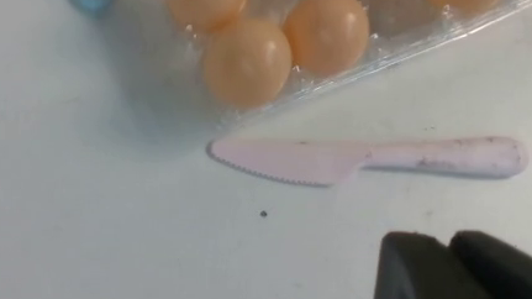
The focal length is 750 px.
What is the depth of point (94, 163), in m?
0.401
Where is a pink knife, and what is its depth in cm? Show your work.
Pixel: (357, 156)
Opposite edges: (220, 162), (527, 160)
Apparent span = sqrt((527 - 220)^2 + (162 - 160)^2) = 307 px
Physical span: about 16.6 cm
Depth = focal length * physical span / apparent span = 750 * 16.6 / 307 = 40.6 cm
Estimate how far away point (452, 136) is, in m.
0.415
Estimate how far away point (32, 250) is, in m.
0.382
